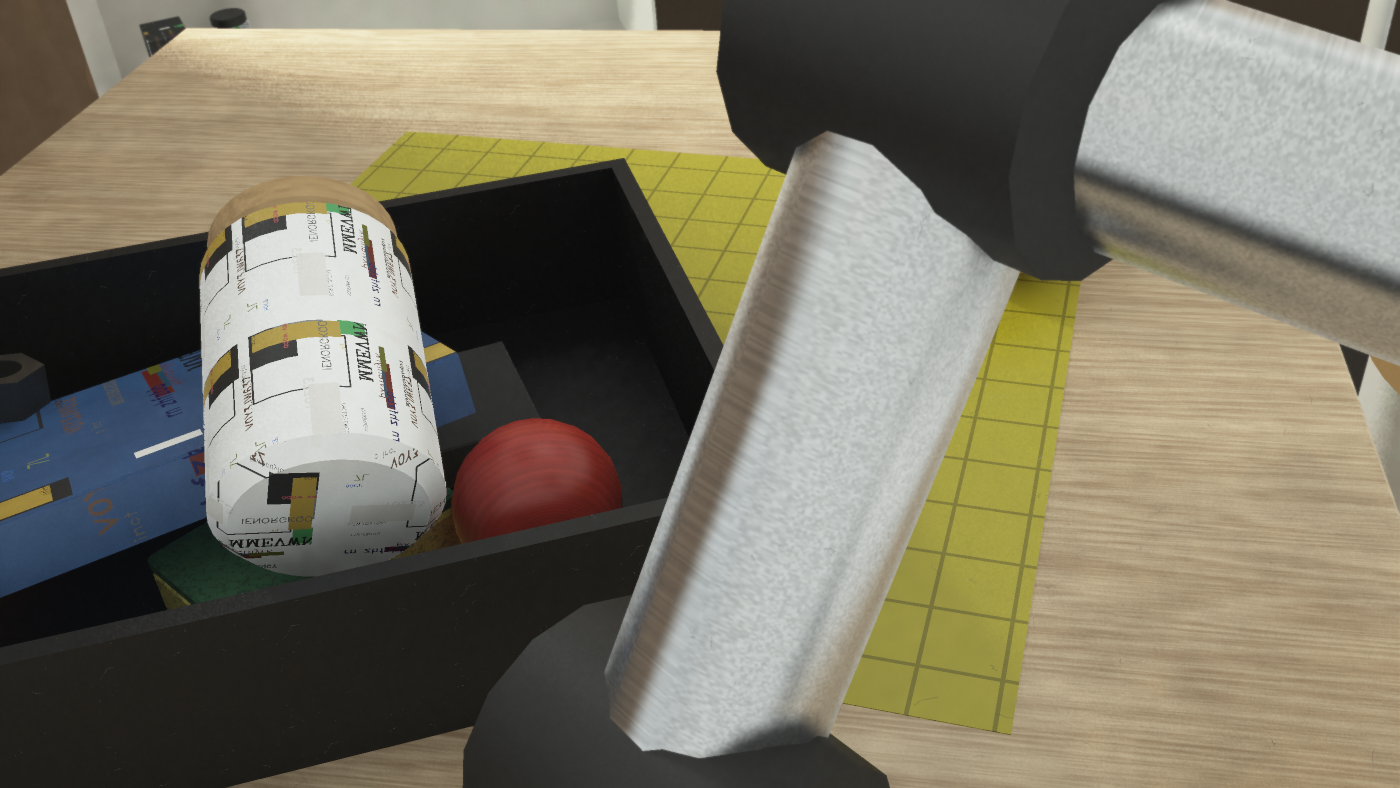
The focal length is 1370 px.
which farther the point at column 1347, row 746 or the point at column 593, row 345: the point at column 593, row 345
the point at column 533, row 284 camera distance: 672 millimetres
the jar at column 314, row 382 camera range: 440 millimetres
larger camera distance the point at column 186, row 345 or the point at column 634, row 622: the point at column 186, row 345
